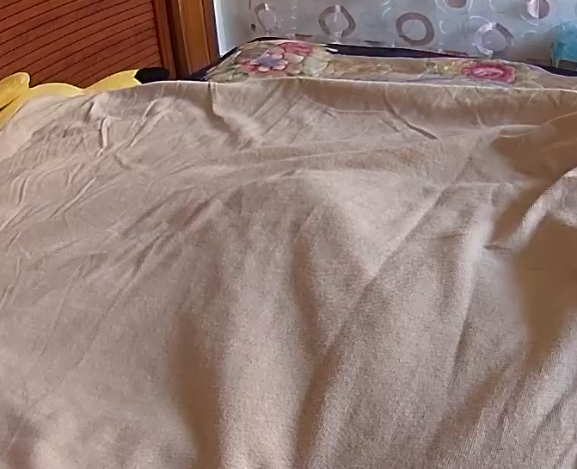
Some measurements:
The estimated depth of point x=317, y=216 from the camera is 7.6 inches.
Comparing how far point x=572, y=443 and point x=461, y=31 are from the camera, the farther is point x=461, y=31.
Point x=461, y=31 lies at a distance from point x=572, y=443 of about 80.9 inches.
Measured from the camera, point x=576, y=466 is 3.8 inches away.
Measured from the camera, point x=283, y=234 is 7.4 inches away.
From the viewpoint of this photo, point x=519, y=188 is 7.6 inches away.
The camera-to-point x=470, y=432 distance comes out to 4.3 inches.
